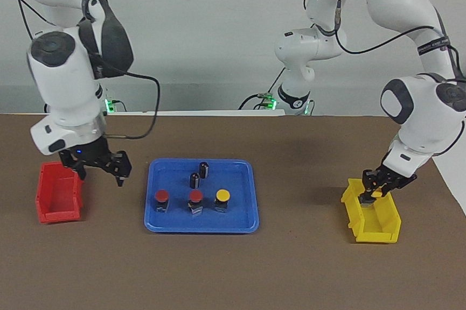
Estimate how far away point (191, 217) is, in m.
0.992
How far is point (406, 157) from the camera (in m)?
0.747
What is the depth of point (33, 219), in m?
0.976
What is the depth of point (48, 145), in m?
0.583
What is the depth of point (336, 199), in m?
1.035
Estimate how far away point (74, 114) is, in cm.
55.9
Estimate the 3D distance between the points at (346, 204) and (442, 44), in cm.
47.6
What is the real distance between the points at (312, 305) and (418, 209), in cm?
49.1
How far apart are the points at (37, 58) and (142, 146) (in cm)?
67.2
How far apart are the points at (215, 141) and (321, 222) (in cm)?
44.3
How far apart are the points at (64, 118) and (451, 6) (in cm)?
192.5
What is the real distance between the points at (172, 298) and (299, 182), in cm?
54.6
